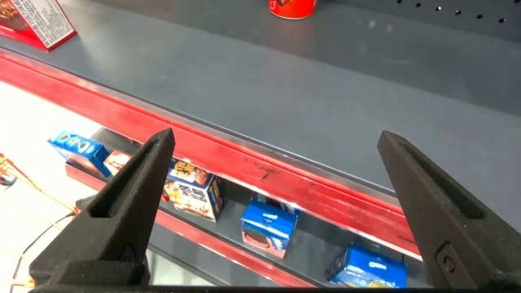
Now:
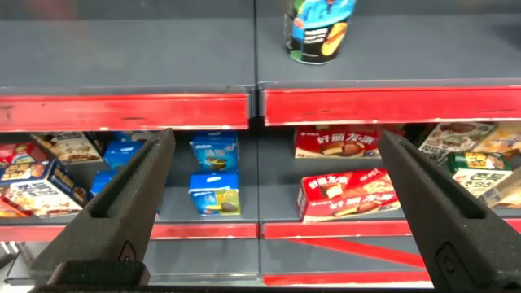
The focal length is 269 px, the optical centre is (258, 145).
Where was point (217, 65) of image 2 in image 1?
[517, 194]
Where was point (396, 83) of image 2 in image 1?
out of view
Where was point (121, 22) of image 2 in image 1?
[381, 87]
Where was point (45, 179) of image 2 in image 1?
[205, 189]
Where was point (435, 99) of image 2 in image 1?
out of view
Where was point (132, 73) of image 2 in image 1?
hidden
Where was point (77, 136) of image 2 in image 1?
hidden
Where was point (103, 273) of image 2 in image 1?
on the gripper
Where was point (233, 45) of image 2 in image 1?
out of view
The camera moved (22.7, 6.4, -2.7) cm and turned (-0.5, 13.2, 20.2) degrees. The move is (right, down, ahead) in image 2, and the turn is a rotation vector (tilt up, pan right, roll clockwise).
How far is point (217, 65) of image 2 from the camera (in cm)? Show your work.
Same point in image 1: (517, 194)
Lens distortion: small
Without the rotation = (517, 194) rotated by (0.5, -13.2, -20.2) degrees = (419, 116)
Disparity in x = 419 − 217 = 202 px
Pixels from centre = 419 − 258 = 161 px
Depth = (focal length × move right − pixels from centre × move ahead) / disparity = (269 × 22.7 − 161 × (-2.7)) / 202 = (6106.3 − (-434.7)) / 202 = 6541 / 202 = 32.4 cm
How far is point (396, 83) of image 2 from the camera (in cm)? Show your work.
Same point in image 1: out of view, so can't triangulate
Depth by eye ≈ 31.0 cm
